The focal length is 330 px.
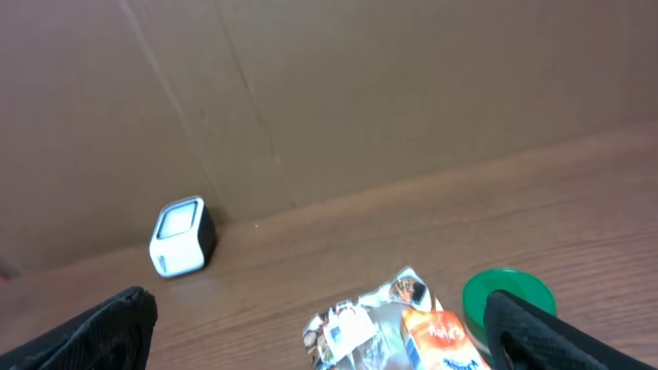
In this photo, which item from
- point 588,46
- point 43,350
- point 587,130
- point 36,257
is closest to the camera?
point 43,350

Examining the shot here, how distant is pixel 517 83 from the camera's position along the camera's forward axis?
556 mm

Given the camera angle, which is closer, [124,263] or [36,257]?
[124,263]

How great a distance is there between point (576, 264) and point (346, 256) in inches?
10.88

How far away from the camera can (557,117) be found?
577mm

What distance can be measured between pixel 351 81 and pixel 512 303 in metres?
0.530

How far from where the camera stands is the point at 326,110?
59.7 centimetres

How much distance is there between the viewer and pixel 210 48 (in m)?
0.559

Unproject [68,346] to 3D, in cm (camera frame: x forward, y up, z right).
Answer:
(6.3, -3.1, -4.9)

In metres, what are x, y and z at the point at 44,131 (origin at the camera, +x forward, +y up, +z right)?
(0.650, 0.103, -0.554)

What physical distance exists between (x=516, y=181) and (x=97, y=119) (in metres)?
0.755

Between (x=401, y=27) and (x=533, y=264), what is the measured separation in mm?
391

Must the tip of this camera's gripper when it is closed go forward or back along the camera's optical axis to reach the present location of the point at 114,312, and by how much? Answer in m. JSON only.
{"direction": "back", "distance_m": 0.019}

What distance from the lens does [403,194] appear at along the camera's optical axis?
595mm

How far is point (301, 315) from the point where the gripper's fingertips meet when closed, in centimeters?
35.2

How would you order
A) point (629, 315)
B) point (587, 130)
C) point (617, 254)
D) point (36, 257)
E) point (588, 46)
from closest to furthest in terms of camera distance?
1. point (629, 315)
2. point (617, 254)
3. point (588, 46)
4. point (587, 130)
5. point (36, 257)

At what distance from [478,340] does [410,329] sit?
0.055 metres

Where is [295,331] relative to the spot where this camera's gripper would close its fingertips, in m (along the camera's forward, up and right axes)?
(0.305, -0.143, -0.037)

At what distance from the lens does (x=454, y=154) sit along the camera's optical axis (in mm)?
619

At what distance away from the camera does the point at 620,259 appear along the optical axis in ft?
1.139

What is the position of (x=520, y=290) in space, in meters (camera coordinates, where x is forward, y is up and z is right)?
(0.258, -0.083, 0.152)

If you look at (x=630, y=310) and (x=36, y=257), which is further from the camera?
(x=36, y=257)

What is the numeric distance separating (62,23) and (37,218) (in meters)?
0.455

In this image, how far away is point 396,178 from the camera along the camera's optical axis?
649 millimetres

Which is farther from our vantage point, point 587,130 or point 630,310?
point 587,130

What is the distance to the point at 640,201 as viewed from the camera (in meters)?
0.408

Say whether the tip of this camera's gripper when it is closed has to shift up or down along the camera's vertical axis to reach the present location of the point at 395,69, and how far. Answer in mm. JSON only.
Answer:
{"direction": "up", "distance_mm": 226}
